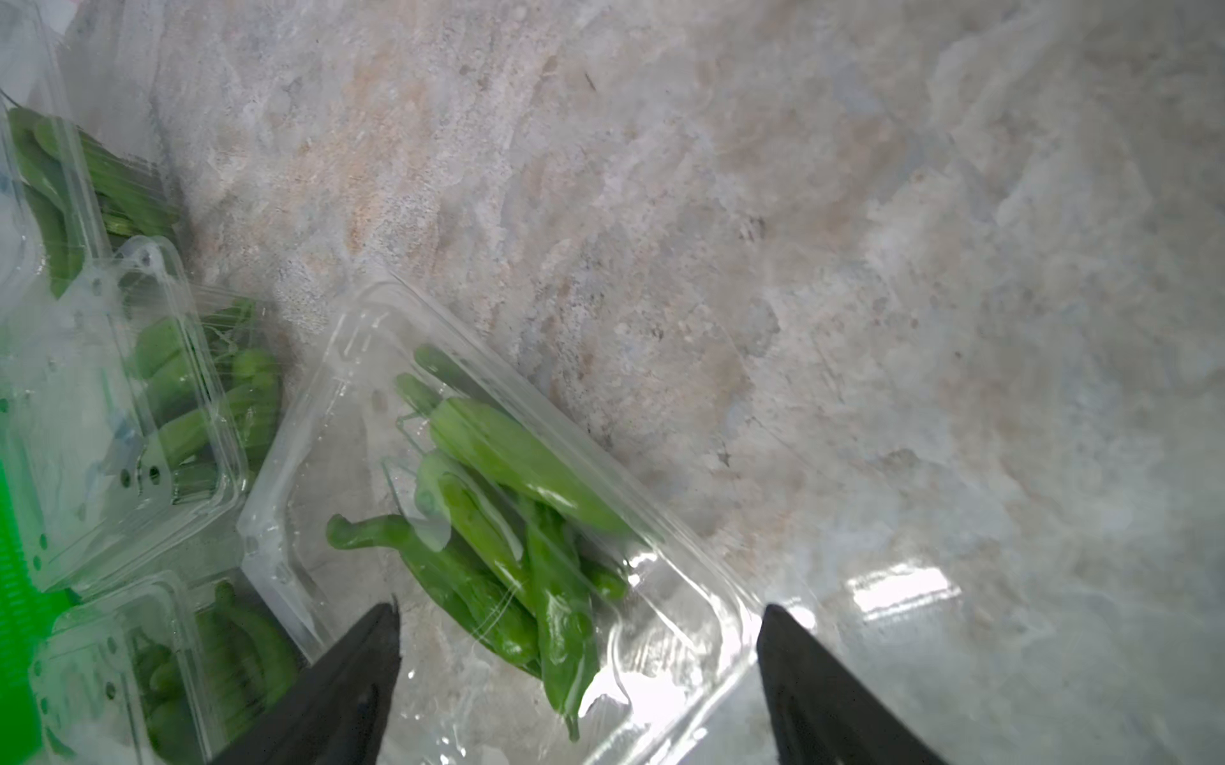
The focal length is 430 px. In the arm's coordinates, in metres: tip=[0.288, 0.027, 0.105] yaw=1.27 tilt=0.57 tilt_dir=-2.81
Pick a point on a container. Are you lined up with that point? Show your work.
Container: pixel (690, 597)
Where the gripper would land: (666, 508)
Gap right in the image ≈ 0.010 m
Gap up in the image ≈ -0.033 m
Image right, in the arm's axes = (cos(yaw), sin(yaw)) = (cos(1.27), sin(1.27)) = (0.296, 0.955)
Image up, in the arm's axes = (-sin(yaw), cos(yaw)) = (-0.955, 0.296)
Move = gap right · image right + gap up · image up = 0.010 · (0.296, 0.955) + (-0.033) · (-0.955, 0.296) = (0.034, 0.000) m
New position = tip + move = (0.288, 0.027) + (0.034, 0.000) = (0.322, 0.027) m
Length of the move = √(0.034² + 0.000²) = 0.034 m
Lined up (within 0.02 m)? 0.034 ≥ 0.02, so no
